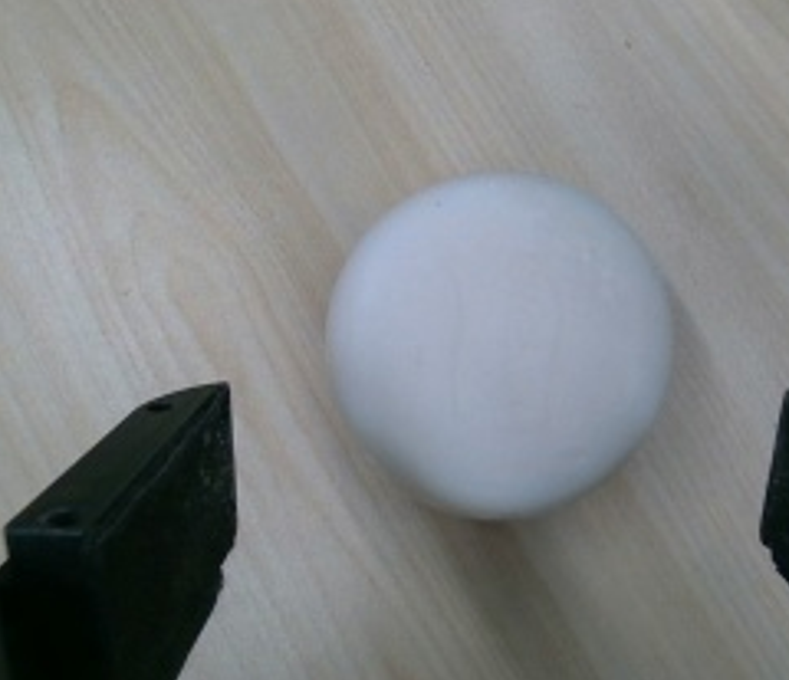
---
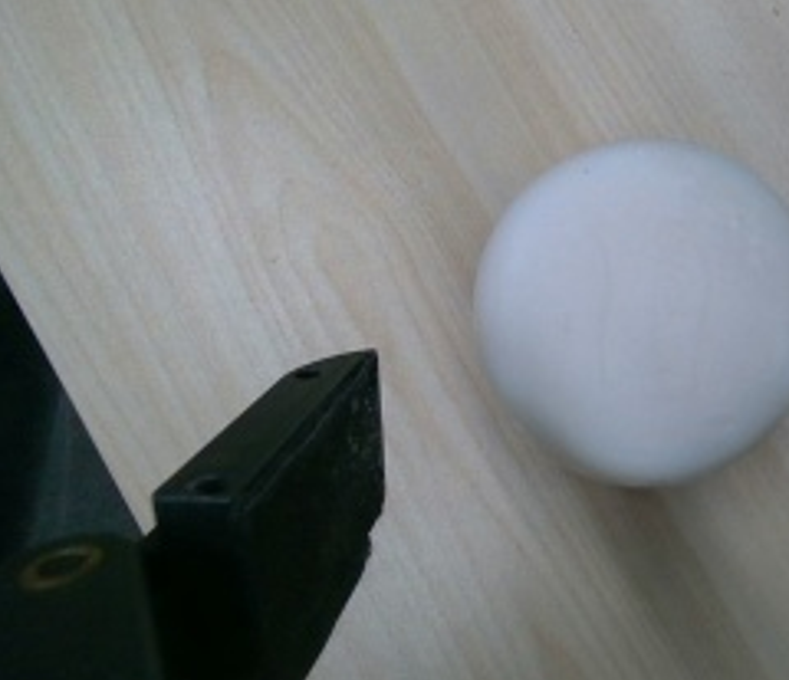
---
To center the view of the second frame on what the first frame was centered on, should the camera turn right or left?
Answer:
Right.
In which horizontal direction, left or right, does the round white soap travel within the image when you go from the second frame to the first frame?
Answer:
Left.
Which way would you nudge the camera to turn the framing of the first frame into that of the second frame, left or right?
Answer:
Left.
